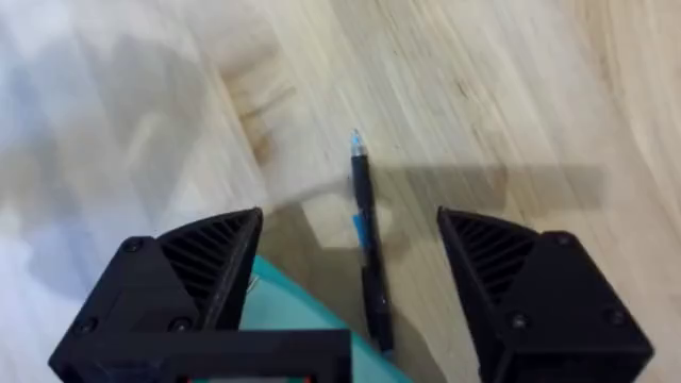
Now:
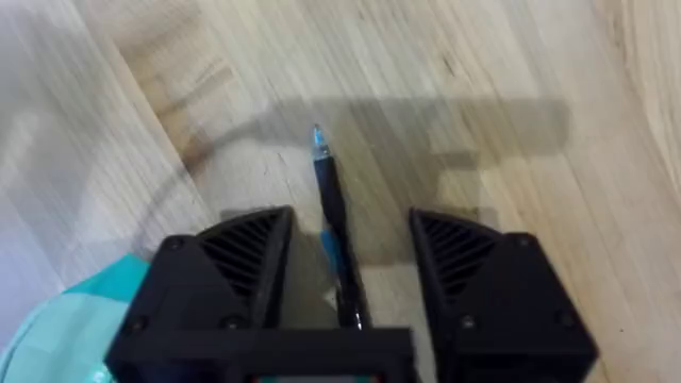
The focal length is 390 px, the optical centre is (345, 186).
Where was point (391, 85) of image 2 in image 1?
[415, 104]
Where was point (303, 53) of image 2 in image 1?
[350, 78]
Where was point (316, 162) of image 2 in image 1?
[352, 158]
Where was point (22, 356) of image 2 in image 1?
hidden
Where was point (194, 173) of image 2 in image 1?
[261, 165]
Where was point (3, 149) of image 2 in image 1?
[132, 140]
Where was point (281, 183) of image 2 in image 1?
[325, 175]
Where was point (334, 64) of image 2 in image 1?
[373, 86]
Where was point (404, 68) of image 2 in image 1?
[427, 91]
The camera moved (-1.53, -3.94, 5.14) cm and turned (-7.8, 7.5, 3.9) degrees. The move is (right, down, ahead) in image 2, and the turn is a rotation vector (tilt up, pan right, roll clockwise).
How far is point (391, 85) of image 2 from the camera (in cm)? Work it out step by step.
Match in image 1: (415, 104)
Lens distortion: small
Corrected for the turn = (415, 104) rotated by (7.8, -7.5, -3.9) degrees = (357, 45)
Disparity in y = 45 - 85 = -40 px
Pixels from centre = 45 - 186 = -141 px
Depth = (focal length × move down - pixels from centre × move ahead) / disparity = (390 × (-3.94) - (-141) × 5.14) / (-40) = (-1536.6 - (-724.74)) / (-40) = -811.86 / (-40) = 20.3 cm
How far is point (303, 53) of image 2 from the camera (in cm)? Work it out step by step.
Match in image 1: (350, 78)
Lens distortion: small
Corrected for the turn = (350, 78) rotated by (7.8, -7.5, -3.9) degrees = (288, 19)
Disparity in y = 19 - 53 = -34 px
Pixels from centre = 19 - 186 = -167 px
Depth = (focal length × move down - pixels from centre × move ahead) / disparity = (390 × (-3.94) - (-167) × 5.14) / (-34) = (-1536.6 - (-858.38)) / (-34) = -678.22 / (-34) = 19.9 cm
